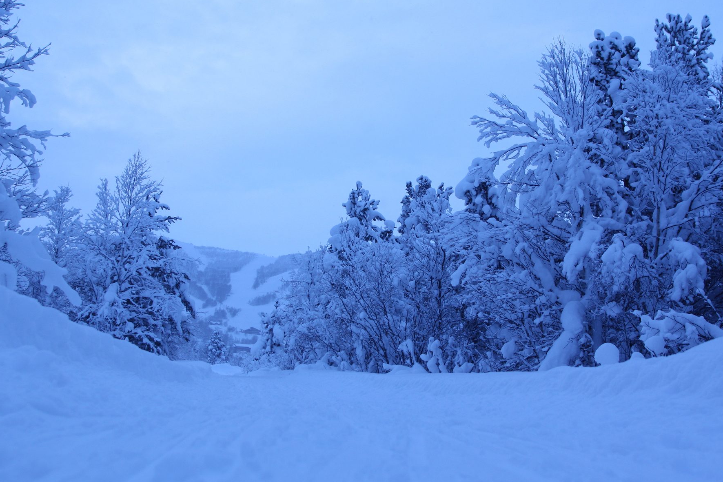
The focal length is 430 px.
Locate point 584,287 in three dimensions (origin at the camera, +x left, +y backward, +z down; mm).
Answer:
(-6172, -11850, 1311)

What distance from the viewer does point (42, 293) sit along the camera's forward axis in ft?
66.5

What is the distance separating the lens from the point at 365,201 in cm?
2785

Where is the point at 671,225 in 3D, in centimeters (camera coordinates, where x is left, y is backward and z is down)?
(-745, -1027, -37)

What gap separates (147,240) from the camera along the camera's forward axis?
19526 millimetres

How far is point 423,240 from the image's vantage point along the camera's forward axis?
58.3 feet

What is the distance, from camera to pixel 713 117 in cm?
1043

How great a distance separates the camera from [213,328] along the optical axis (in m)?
71.9

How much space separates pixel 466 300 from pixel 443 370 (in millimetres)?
2863

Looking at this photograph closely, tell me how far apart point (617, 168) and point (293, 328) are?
21330 millimetres

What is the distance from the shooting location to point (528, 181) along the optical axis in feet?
40.3

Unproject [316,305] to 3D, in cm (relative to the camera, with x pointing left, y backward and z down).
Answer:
(271, -2604, 389)

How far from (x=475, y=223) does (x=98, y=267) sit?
52.0ft

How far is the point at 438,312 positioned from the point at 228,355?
59.2m

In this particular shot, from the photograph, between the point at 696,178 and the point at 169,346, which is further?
the point at 169,346

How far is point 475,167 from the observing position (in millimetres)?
12369

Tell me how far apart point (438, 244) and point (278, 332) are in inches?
729

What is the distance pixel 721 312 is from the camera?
11499mm

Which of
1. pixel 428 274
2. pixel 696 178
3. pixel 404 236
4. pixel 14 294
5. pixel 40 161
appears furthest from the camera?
pixel 404 236

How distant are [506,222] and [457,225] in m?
1.44

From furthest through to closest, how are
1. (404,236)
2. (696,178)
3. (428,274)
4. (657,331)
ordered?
(404,236)
(428,274)
(696,178)
(657,331)

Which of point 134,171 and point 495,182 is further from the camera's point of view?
point 134,171
